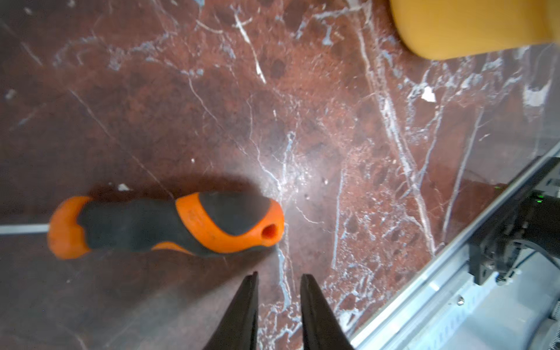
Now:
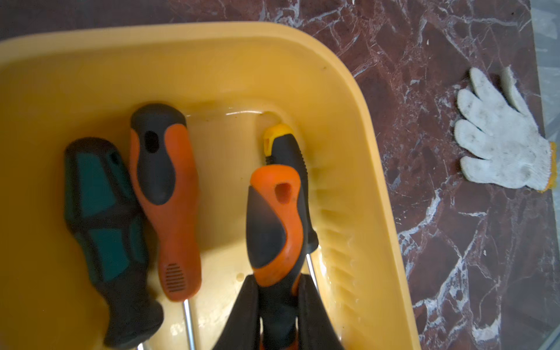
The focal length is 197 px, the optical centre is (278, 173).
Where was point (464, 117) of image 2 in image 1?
out of view
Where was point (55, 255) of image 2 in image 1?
out of view
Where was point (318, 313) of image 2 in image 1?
on the gripper
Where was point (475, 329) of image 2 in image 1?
[526, 89]
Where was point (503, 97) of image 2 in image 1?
out of view
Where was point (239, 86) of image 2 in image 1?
out of view
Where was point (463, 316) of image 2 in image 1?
[520, 67]
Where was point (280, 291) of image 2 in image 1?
moved
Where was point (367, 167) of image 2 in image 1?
out of view
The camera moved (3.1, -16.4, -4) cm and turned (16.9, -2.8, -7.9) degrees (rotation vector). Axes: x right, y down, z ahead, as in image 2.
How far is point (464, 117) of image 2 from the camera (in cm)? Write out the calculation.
Match in image 1: out of view, so can't triangulate
Depth by eye ≈ 23.8 cm
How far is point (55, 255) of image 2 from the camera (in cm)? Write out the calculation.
Match in image 1: out of view, so can't triangulate
Depth by eye ≈ 8.7 cm
